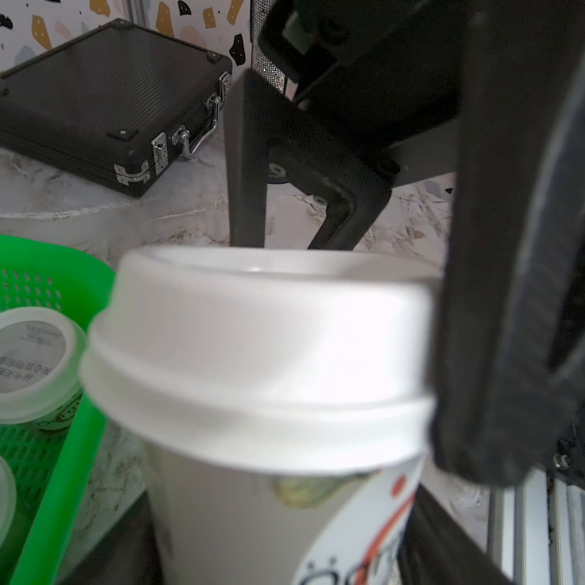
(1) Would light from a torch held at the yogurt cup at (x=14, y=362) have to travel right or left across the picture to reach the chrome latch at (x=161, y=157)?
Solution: Right
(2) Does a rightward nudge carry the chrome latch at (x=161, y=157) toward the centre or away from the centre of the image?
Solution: Toward the centre
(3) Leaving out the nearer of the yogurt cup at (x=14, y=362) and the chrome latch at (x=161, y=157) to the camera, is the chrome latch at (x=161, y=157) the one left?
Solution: Yes
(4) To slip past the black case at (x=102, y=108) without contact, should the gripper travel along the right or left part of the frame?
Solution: Right
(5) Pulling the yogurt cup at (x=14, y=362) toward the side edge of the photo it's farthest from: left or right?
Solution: Right
